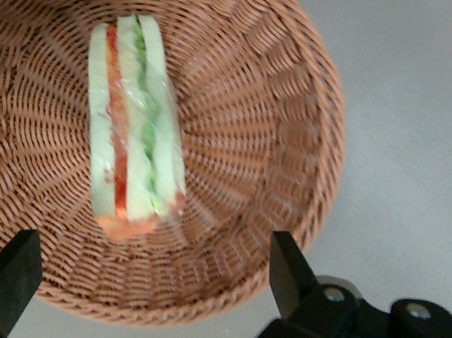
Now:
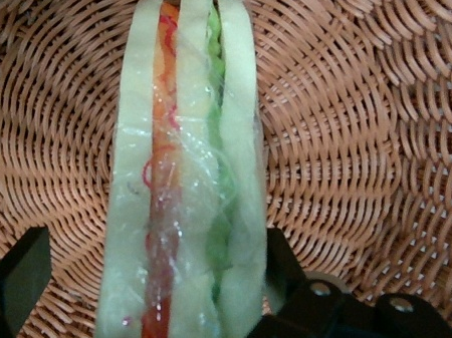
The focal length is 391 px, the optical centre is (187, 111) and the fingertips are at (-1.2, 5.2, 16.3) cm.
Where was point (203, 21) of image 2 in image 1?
[131, 31]
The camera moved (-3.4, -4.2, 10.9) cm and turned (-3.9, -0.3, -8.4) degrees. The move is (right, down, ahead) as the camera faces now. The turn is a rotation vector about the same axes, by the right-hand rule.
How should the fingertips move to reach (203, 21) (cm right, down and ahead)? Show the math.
In image 1: (131, 31)
Lens distortion: small
Without the rotation = (131, 31) rotated by (3.9, 0.3, 8.4) degrees = (147, -4)
Disparity in x = 147 − 203 = -56 px
Pixels from centre = 147 − 187 = -40 px
Depth = (focal length × move right − pixels from centre × move ahead) ÷ disparity = (391 × (-3.4) − (-40) × 10.9) ÷ (-56) = (-1329.4 − (-436)) ÷ (-56) = -893.4 ÷ (-56) = 16.0 cm
Right of the camera = (x − centre x) × depth ÷ focal length = (203 − 187) × 16.0 ÷ 391 = 0.7 cm
Down from the camera = (y − centre y) × depth ÷ focal length = (21 − 111) × 16.0 ÷ 391 = -3.7 cm
From the fingertips = (right, down, depth) − fingertips = (0.7, -3.7, 16.0) − (-1.2, 5.2, 16.3) = (1.9, -8.9, -0.3) cm
If I closed now, would that point be between the fingertips? no
